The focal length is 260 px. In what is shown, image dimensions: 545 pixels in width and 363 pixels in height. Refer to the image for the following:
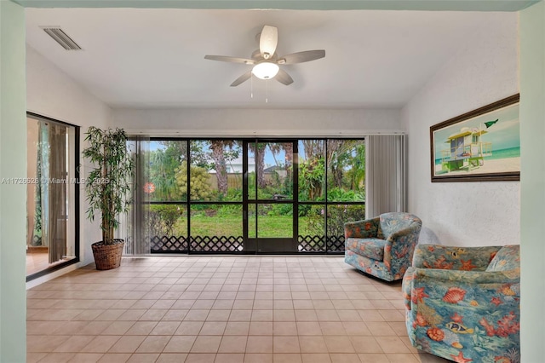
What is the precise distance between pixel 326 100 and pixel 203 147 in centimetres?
222

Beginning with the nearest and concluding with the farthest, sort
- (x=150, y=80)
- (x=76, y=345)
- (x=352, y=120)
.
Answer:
(x=76, y=345), (x=150, y=80), (x=352, y=120)

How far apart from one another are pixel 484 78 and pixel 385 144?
1.77 m

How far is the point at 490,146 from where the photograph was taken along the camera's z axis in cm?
247

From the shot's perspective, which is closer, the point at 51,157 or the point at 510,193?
the point at 510,193

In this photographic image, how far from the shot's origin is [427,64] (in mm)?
3066

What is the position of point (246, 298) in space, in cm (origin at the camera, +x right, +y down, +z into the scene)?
(-28, 126, 282)

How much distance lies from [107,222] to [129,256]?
84 cm

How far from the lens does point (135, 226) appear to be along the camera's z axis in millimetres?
4293

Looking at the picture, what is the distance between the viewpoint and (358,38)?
101 inches

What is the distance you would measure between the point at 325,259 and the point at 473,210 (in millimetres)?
2252

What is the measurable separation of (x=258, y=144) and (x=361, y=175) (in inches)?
73.8

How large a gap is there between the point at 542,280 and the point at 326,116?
3768mm

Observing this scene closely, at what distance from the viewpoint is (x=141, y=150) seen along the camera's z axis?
4.29m

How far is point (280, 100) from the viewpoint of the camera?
13.3 ft

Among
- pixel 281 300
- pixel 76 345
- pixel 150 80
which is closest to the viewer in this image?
pixel 76 345

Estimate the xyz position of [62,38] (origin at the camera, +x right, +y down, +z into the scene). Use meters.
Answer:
(-2.06, -1.40, 2.57)

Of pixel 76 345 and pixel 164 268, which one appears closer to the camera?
pixel 76 345

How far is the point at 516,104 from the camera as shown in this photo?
2162 millimetres

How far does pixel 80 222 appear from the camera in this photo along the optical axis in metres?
3.77

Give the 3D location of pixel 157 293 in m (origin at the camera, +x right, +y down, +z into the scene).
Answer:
(-1.32, 1.28, 2.98)

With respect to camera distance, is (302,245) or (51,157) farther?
(302,245)

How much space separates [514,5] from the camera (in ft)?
3.06
